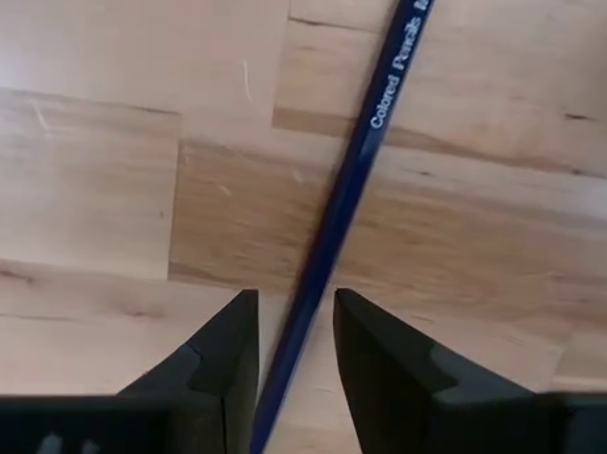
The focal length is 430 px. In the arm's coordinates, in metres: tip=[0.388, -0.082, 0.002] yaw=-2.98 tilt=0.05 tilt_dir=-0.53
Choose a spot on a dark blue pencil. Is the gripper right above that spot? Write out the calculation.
Dark blue pencil: pixel (324, 245)
Where the gripper would land: (301, 290)
Error right in the image ≈ 0.006 m
Error up in the image ≈ 0.014 m
Image right, in the arm's axes = (cos(yaw), sin(yaw)) = (cos(-2.98), sin(-2.98)) = (-0.987, -0.161)
Image up, in the arm's axes = (-sin(yaw), cos(yaw)) = (0.161, -0.987)
Move = error right × image right + error up × image up = 0.006 × (-0.987, -0.161) + 0.014 × (0.161, -0.987) = (-0.004, -0.015) m
Target = tip + move = (0.388, -0.082) + (-0.004, -0.015) = (0.384, -0.097) m
Distance to move = √((-0.004)² + (-0.015)²) = 0.016 m
Lined up (within 0.02 m)? 0.016 < 0.02, so yes
